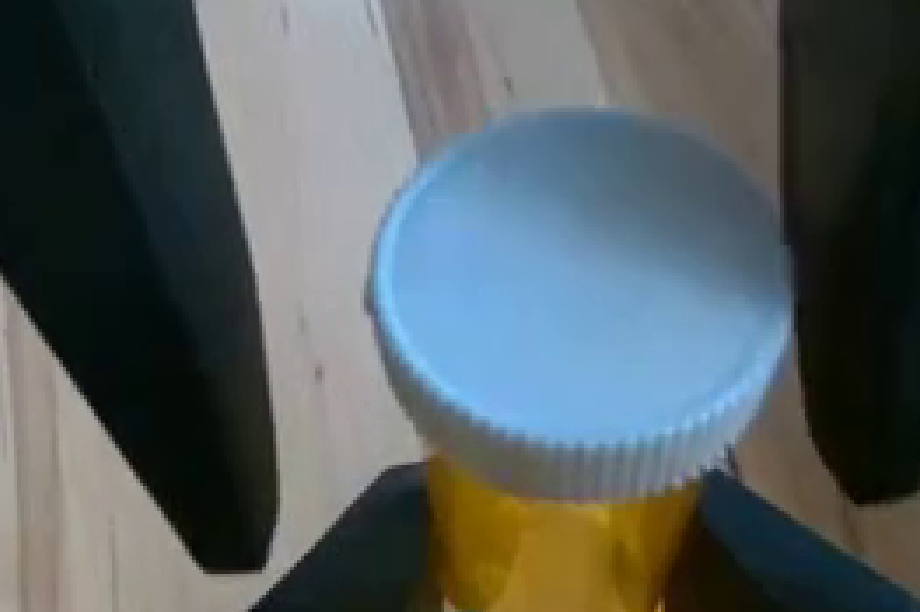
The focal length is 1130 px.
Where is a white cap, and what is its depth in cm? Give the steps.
Position in the image: (578, 299)
Endpoints: (369, 304), (788, 304)
Size in the image = 788 - 369 = 419 px
Real size ≈ 2.5 cm
Depth = focal length * real size / size in the image = 1130 * 2.5 / 419 = 6.7 cm
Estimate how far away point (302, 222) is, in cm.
24.9
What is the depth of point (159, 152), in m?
0.065
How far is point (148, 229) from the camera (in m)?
0.063
